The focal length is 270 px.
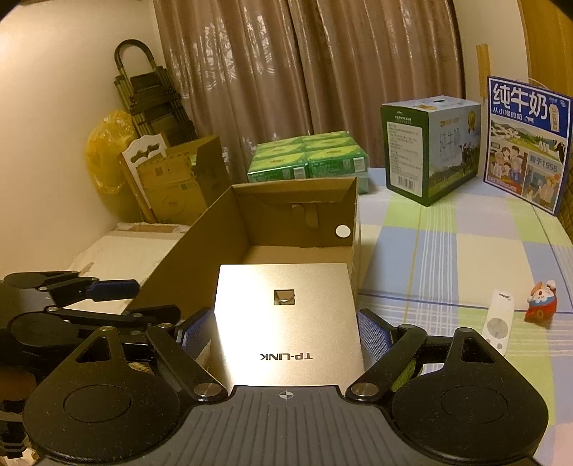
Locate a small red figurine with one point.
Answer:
(540, 305)

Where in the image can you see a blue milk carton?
(526, 143)

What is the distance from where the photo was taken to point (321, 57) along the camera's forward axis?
3.849 ft

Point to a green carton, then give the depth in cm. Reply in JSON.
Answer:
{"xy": [429, 143], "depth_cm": 42.4}

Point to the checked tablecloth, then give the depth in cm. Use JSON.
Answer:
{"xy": [465, 251], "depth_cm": 38.3}

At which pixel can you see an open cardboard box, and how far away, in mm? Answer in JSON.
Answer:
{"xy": [294, 200], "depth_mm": 421}

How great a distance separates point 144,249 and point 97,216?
0.560m

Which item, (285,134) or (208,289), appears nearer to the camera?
(208,289)

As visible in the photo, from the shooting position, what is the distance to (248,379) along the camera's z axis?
0.114 meters

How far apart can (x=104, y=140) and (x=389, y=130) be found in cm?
142.1

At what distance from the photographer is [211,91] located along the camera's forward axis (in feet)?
5.083

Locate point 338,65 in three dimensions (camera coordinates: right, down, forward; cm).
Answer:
(27.9, -98.1, 117.6)

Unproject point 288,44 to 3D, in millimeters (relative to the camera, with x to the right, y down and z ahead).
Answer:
(10, -1141, 1183)

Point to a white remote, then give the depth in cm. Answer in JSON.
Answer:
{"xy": [497, 322], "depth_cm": 25.1}

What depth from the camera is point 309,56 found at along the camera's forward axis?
1141 millimetres

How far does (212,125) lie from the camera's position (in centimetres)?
171.1

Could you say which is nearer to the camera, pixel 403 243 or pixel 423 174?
pixel 403 243

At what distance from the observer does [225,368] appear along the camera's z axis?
4.62 inches

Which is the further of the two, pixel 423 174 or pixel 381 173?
pixel 381 173

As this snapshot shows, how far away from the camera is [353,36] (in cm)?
107.8

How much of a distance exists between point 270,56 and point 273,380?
1665 millimetres

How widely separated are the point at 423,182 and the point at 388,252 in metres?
0.187

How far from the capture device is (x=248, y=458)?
0.121 ft
